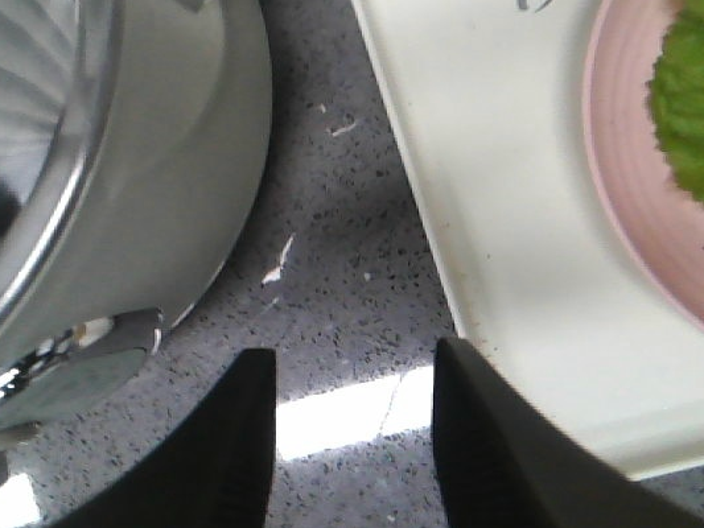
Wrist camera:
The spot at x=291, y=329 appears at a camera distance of 27.9 cm.
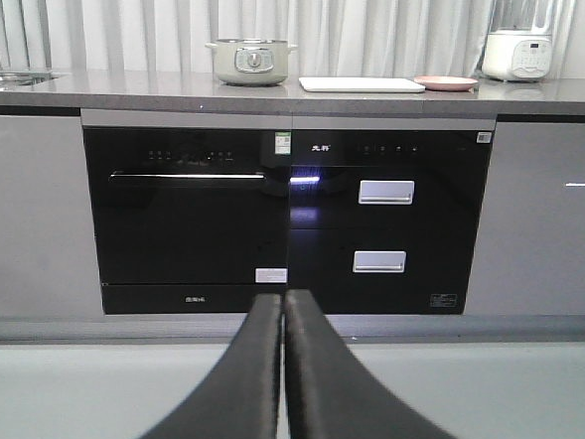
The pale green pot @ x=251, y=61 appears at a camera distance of 148.9 cm.
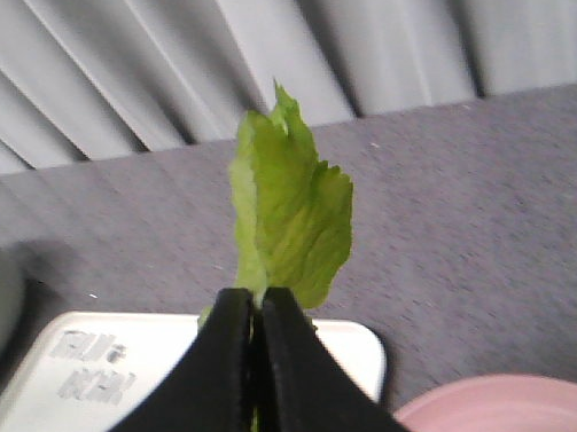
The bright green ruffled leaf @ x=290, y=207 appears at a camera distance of 11.9 cm.
